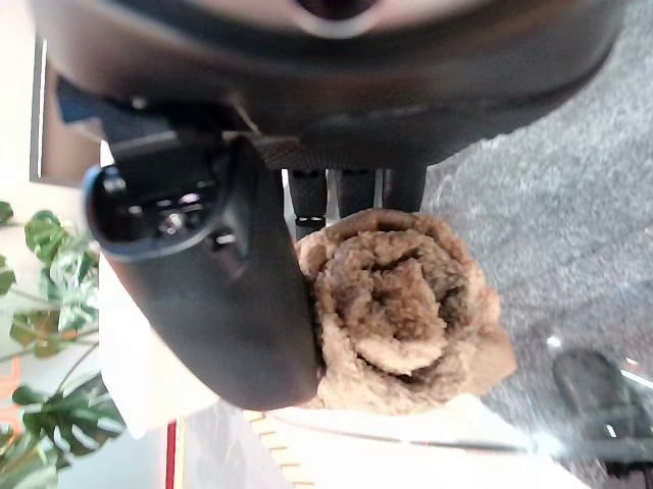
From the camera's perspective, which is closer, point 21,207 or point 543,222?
point 543,222

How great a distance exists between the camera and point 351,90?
0.05m

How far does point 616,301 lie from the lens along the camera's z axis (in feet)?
1.29

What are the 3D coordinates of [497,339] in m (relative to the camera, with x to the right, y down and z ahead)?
(0.052, 0.027, 0.093)

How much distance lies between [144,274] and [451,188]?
56.9 cm

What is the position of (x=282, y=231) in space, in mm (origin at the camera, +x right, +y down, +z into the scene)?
(-10, -5, 71)

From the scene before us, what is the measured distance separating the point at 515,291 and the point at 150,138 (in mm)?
542

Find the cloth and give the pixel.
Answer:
(403, 307)

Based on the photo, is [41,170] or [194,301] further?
[41,170]

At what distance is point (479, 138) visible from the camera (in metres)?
0.06

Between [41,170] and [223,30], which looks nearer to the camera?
[223,30]

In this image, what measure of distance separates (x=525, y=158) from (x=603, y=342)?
0.907 feet

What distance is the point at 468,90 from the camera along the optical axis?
0.05 metres

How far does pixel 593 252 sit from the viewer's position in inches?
16.12

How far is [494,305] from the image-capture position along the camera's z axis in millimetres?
93

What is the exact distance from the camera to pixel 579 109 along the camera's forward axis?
0.42m

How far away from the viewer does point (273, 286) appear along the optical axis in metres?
0.07
